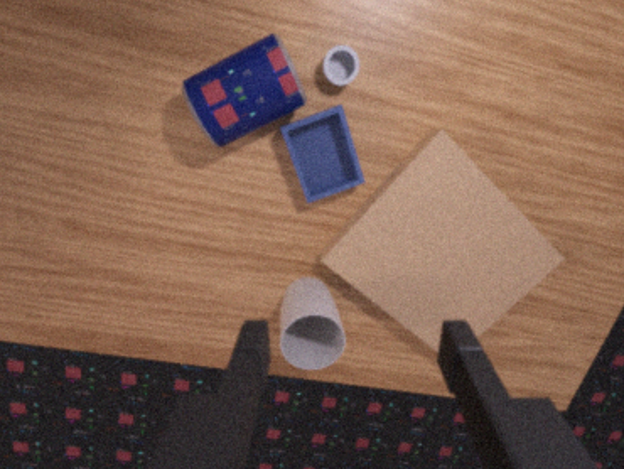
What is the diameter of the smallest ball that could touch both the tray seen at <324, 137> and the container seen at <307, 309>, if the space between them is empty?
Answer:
Around 0.106 m.
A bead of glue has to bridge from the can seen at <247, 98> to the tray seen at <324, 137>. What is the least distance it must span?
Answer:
Around 0.010 m.
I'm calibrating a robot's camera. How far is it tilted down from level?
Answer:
Around 71 deg.
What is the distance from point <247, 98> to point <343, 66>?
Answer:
Around 0.130 m.
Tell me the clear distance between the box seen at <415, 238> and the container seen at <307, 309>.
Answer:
Around 0.027 m.
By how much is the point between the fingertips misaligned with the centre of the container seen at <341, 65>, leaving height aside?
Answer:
Around 0.133 m.
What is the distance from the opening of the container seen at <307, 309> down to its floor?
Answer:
Around 0.108 m.
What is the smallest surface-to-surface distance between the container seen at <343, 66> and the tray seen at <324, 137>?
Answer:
Around 0.020 m.
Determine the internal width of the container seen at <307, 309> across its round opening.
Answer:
Around 0.071 m.
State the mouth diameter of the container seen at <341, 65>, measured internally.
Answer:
Around 0.029 m.
